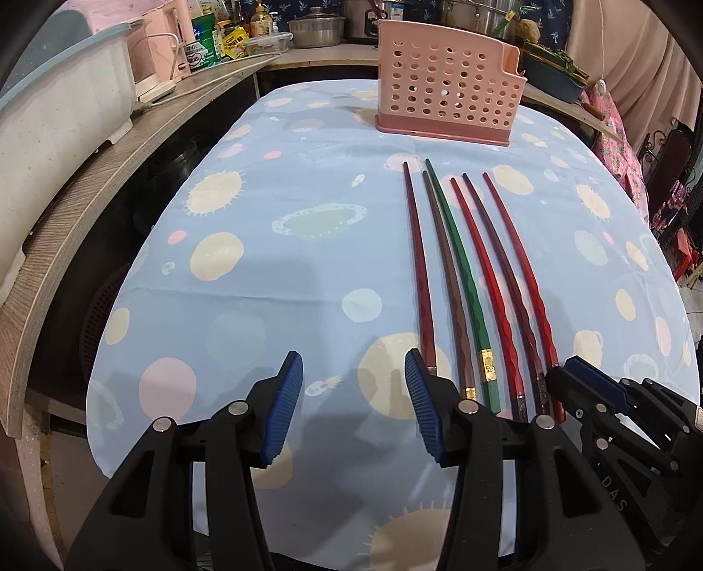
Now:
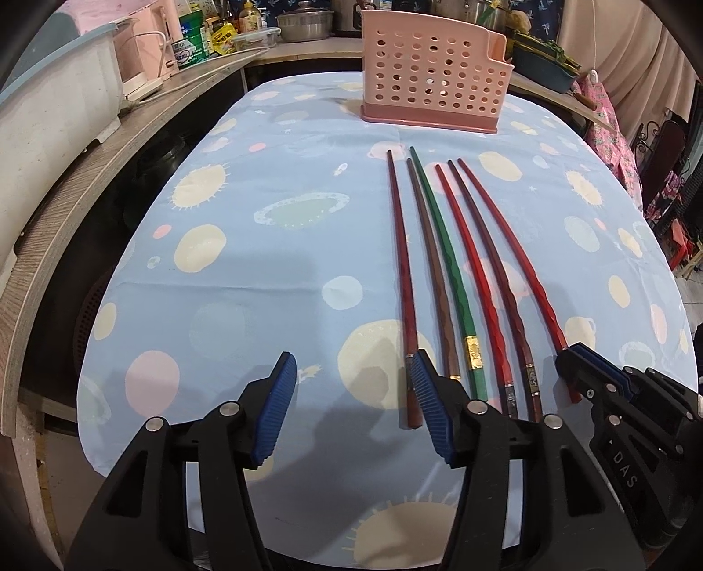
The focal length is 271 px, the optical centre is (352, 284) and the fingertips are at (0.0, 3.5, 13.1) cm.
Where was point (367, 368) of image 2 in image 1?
[385, 380]
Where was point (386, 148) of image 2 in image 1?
[402, 160]
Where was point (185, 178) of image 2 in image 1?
[199, 184]
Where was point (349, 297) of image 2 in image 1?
[369, 309]
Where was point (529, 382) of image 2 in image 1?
[539, 394]
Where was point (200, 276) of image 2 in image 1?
[216, 284]
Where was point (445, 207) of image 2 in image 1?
[461, 221]
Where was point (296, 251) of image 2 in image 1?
[313, 262]
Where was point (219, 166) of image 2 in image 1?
[234, 173]
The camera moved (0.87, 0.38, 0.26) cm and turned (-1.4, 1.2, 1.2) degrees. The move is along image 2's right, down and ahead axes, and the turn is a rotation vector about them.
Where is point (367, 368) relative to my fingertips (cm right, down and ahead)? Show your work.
In image 1: (385, 380)
Lens distortion: too large to triangulate
Depth by eye ≈ 14.3 cm
Right of the camera ≈ 0.8 cm
Down from the camera ≈ 4.6 cm
From the fingertips = (right, down, depth) − fingertips = (0.8, 4.6, 14.3) − (0.0, 3.5, 13.1) = (0.8, 1.1, 1.2) cm
Between the fingers? maybe
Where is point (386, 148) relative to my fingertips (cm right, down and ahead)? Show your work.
In image 1: (402, 160)
Lens distortion: small
Without the rotation = (402, 160) rotated by (1.4, -1.2, -1.2) degrees = (394, 151)
Disparity in x = 394 − 386 = 8 px, too small to triangulate
Depth by eye ≈ 25.2 cm
Right of the camera ≈ 3.5 cm
Down from the camera ≈ -14.0 cm
From the fingertips = (right, down, depth) − fingertips = (3.5, -14.0, 25.2) − (0.0, 3.5, 13.1) = (3.5, -17.5, 12.1) cm
Between the fingers? no
